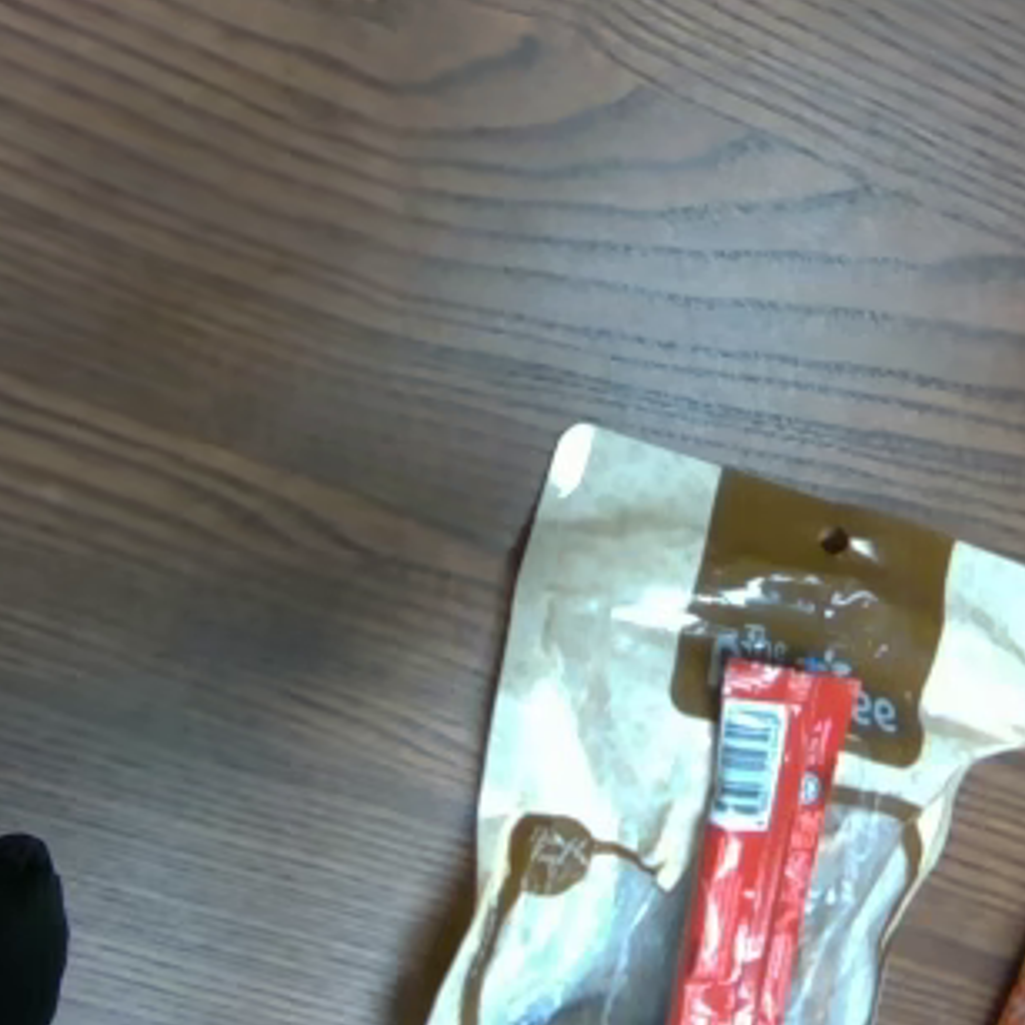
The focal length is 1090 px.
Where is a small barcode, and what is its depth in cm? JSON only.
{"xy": [749, 749], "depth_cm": 26.4}
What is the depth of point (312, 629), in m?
0.28
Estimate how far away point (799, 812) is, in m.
0.27
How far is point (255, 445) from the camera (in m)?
0.27
